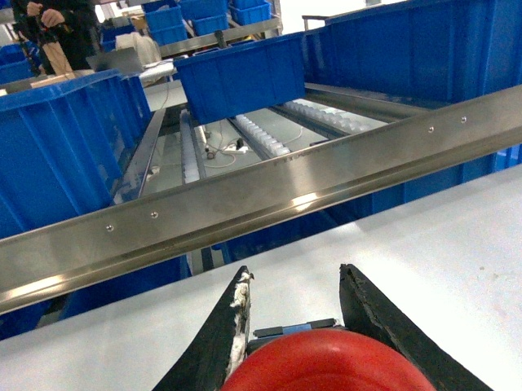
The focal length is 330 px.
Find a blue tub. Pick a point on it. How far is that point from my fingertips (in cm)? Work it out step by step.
Where the fingertips would meet: at (297, 278), depth ~ 10.0 cm
Blue tub: at (231, 81), depth ~ 85.8 cm
Ahead = object depth - fingertip depth = 85.8 - 10.0 = 75.8 cm
Right of the fingertips ~ -10.6 cm
Down from the fingertips ~ -34.3 cm
Total distance = sqrt(ahead**2 + right**2 + down**2) = sqrt(75.8**2 + (-10.6)**2 + (-34.3)**2) = 83.9 cm
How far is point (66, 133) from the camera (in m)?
0.368
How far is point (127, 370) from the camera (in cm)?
41.3
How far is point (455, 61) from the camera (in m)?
0.497
